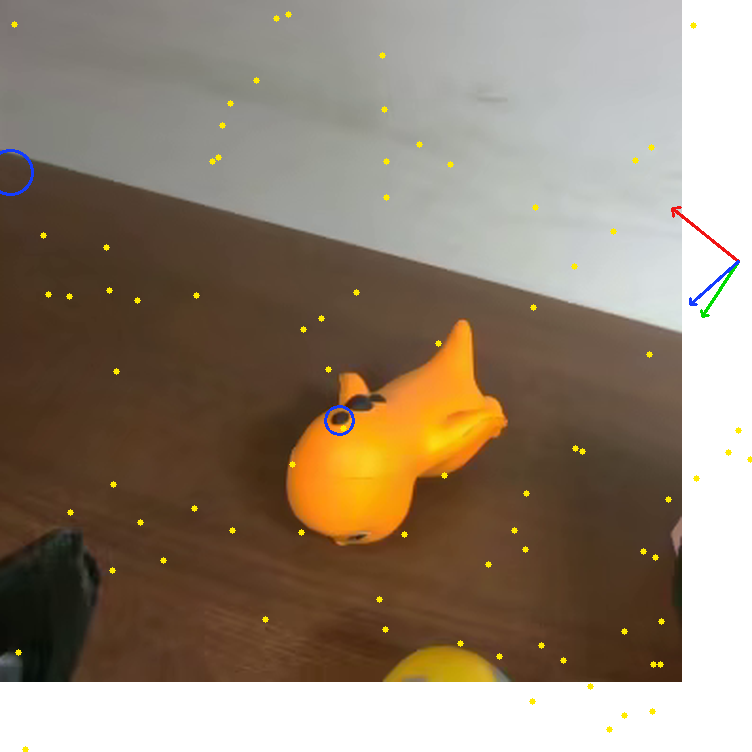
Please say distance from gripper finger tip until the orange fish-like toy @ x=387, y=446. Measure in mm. Around 193 mm, I'd say.
